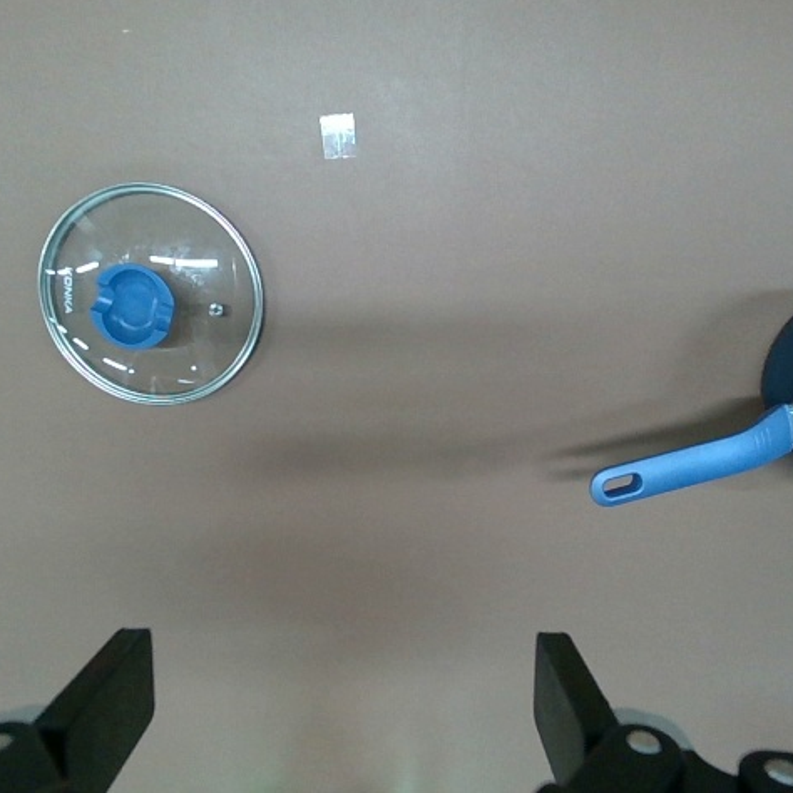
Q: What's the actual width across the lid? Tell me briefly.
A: From the image, the width of the lid is estimated at 171 mm.
